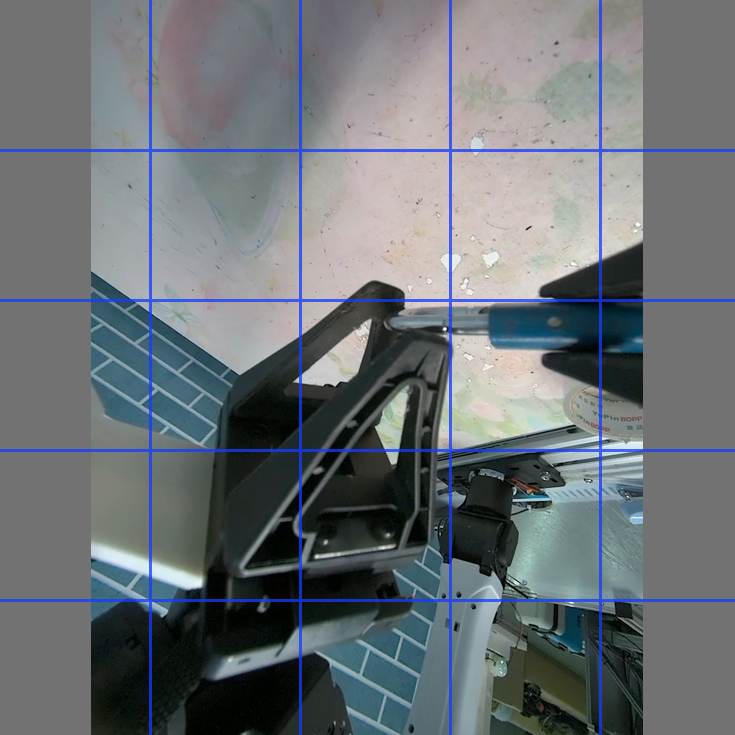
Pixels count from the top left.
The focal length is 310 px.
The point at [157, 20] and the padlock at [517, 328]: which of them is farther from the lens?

The point at [157, 20] is farther.

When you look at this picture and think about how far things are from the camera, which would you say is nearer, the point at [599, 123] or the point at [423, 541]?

The point at [423, 541], by the look of it.

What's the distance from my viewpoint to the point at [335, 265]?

The point at [335, 265] sits about 13.8 inches away.

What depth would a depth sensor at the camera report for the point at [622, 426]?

Depth: 12.2 inches.

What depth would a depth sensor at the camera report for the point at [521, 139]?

It's about 7.9 inches away.

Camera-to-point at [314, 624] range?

4.0 inches or so.

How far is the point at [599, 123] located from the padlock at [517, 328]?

I'd say 8.3 inches.

